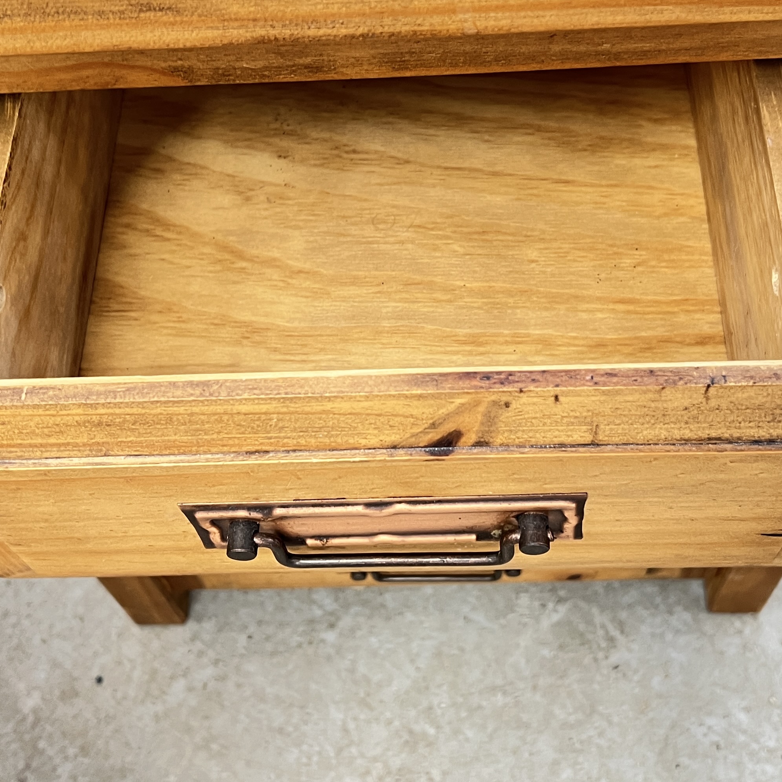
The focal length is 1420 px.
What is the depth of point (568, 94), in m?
0.639
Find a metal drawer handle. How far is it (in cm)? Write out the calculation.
Pixel: (505, 553)
Edges: (227, 550), (549, 543)
Size in the image = sqrt((549 - 227)^2 + (550 - 543)^2) = 322 px
Actual size ≈ 11.5 cm
Distance from the camera = focal length * actual size / size in the image = 1420 * 11.5 / 322 = 50.7 cm
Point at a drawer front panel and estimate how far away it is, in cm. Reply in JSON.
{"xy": [611, 483], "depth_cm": 48.3}
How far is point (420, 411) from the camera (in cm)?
44.3
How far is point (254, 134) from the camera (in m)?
0.633
